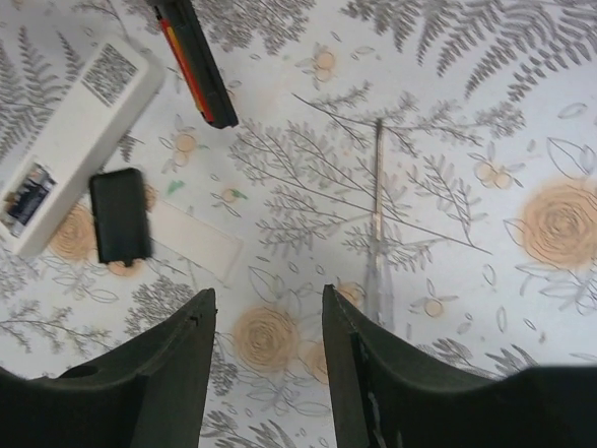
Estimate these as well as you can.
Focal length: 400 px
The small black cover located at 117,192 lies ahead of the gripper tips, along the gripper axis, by 0.102 m.
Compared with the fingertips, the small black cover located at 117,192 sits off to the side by 0.095 m to the left.
